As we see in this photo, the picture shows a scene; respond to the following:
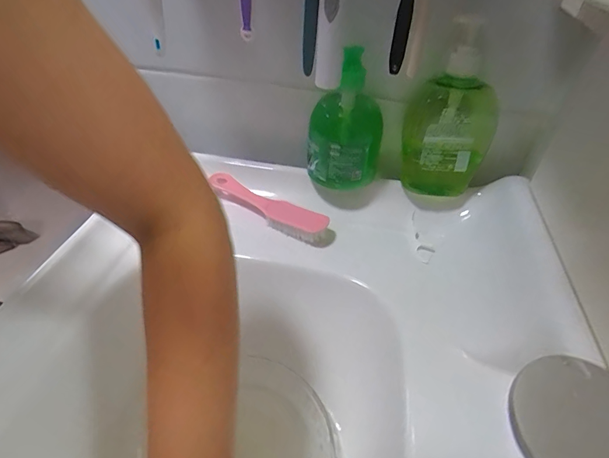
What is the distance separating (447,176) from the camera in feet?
1.494

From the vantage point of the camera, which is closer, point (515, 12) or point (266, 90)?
point (515, 12)

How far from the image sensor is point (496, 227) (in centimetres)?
42.6

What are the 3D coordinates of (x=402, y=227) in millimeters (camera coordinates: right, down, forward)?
(118, -2, 480)

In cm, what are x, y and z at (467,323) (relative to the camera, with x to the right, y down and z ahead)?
(15.1, 8.7, 36.8)

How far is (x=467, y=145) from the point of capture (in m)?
0.453

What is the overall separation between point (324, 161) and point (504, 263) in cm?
21.9

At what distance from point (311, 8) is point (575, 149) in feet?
1.085

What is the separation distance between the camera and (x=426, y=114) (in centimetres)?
45.5

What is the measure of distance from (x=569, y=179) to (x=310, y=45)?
353 mm

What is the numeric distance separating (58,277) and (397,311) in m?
0.341

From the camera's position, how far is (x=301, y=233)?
1.484ft

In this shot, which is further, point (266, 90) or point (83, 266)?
point (266, 90)

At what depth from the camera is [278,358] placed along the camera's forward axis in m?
0.413

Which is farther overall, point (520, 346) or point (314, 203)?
point (314, 203)

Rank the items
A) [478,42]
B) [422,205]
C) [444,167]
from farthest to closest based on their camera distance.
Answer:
[422,205], [444,167], [478,42]

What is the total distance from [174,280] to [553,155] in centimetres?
45.3

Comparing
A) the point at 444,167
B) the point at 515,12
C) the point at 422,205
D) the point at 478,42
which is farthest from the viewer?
the point at 422,205

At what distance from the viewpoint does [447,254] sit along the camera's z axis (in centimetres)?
44.1

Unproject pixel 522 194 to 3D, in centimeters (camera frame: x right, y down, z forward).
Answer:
(23.6, -3.8, 43.1)

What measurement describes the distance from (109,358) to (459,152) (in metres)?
0.432

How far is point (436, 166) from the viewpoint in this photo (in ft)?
1.464

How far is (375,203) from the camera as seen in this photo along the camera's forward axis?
0.500 metres
